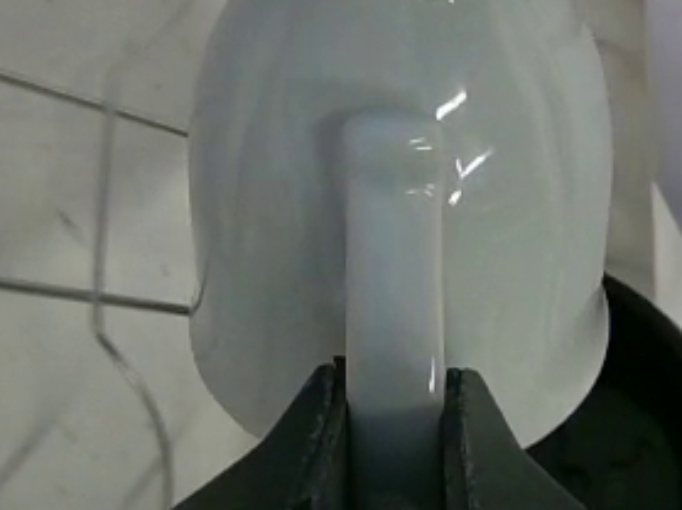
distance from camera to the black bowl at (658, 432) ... 208 millimeters
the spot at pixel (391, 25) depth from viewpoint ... 134 millimeters
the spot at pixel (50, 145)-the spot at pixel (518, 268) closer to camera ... The spot at pixel (518, 268)
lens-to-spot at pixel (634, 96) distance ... 330 millimeters
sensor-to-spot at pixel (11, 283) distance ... 195 millimeters
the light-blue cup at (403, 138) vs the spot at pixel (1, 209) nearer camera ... The light-blue cup at (403, 138)
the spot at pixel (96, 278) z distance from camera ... 206 millimeters
